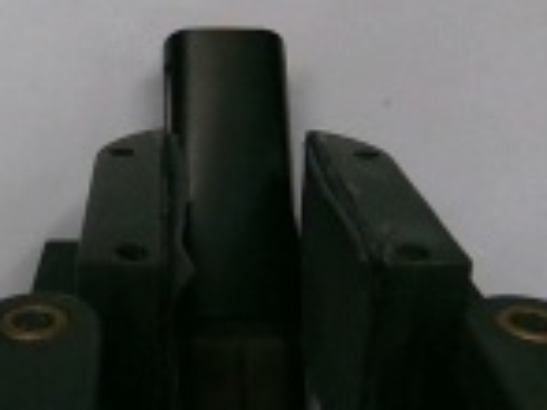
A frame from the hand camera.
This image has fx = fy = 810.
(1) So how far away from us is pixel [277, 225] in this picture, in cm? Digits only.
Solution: 9.8
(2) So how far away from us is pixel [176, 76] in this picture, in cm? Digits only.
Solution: 10.5
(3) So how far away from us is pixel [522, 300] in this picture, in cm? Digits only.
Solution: 7.9
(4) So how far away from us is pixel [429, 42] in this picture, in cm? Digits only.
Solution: 13.8
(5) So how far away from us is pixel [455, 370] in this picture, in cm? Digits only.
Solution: 8.0
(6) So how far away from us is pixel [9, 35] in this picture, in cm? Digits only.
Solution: 12.9
